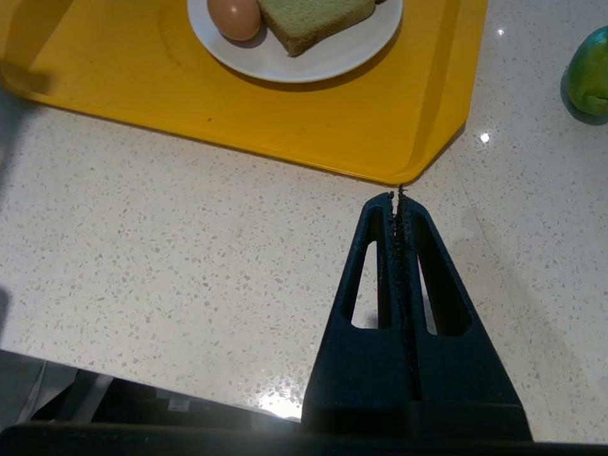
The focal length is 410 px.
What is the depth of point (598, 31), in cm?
33.7
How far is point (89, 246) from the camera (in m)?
0.317
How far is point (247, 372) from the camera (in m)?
0.291
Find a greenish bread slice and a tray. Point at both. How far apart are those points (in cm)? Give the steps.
Greenish bread slice: pixel (303, 21), depth ≈ 36.5 cm
Tray: pixel (100, 57), depth ≈ 37.6 cm
Offset across the image ≈ 19.2 cm
Depth offset = 37.6 - 36.5 = 1.1 cm
Straight-line distance = √(offset across the image² + depth offset²) = √(19.2² + 1.1²) = 19.2 cm
